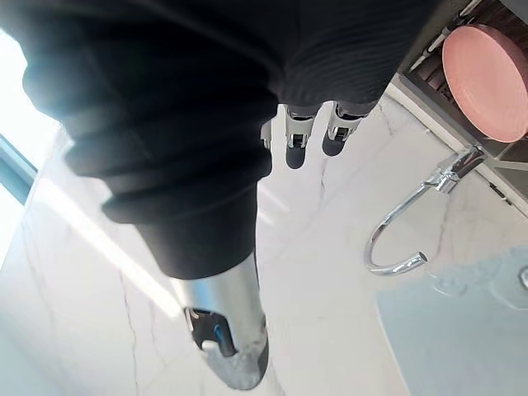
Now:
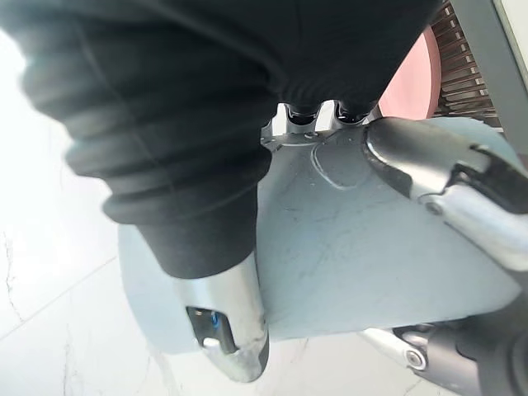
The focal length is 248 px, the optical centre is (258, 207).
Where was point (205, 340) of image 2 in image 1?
on the gripper
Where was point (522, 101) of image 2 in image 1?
out of view
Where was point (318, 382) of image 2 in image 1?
out of view
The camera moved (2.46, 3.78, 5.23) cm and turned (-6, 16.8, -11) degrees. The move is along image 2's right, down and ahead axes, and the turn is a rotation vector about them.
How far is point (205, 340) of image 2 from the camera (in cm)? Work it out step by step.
In image 1: it moves with the camera, so can't triangulate
Estimated depth ≈ 7.4 cm
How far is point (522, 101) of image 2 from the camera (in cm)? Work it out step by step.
In image 1: out of view, so can't triangulate
Estimated depth ≈ 19.1 cm
